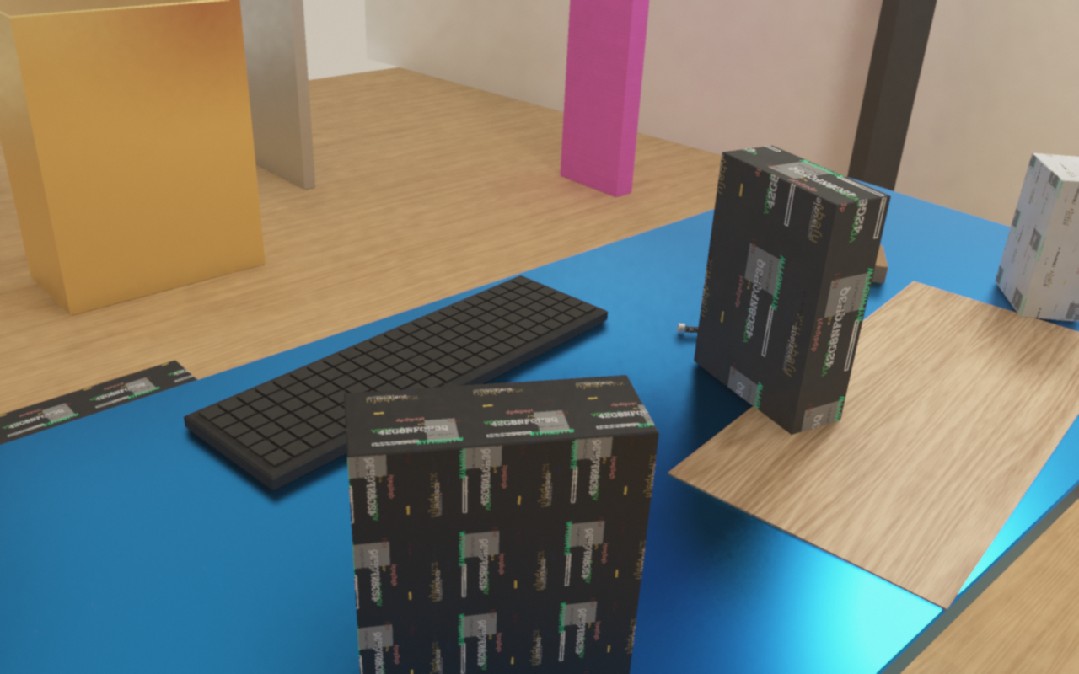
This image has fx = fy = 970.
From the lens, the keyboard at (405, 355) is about 95 centimetres away.
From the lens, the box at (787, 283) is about 84 centimetres away.
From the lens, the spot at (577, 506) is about 52 centimetres away.
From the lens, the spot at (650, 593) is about 69 centimetres away.
